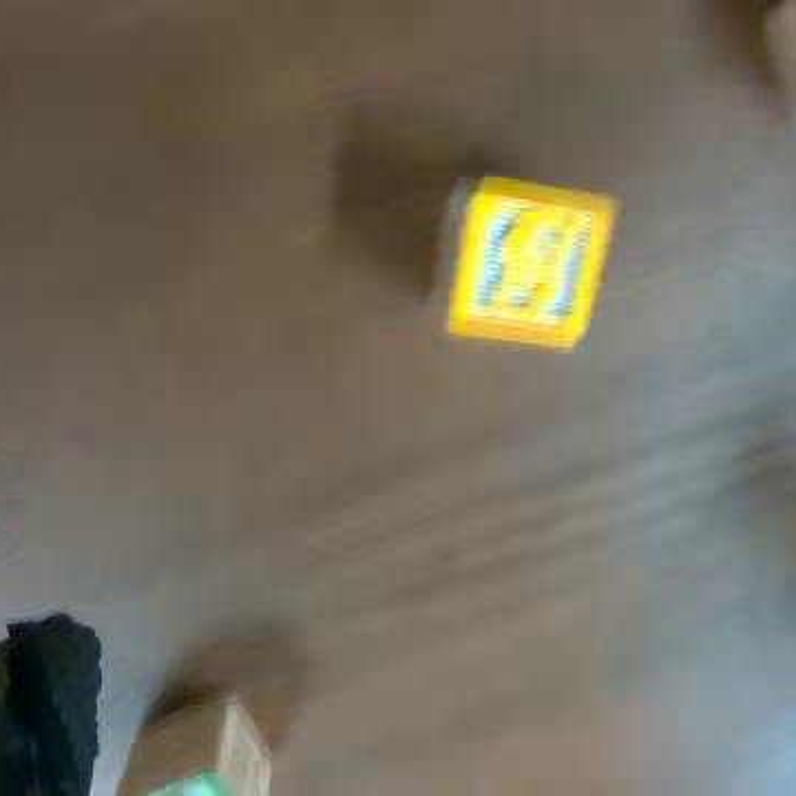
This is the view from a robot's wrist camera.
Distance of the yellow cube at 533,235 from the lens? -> 15.1 cm
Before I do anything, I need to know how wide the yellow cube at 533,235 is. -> 3.2 cm
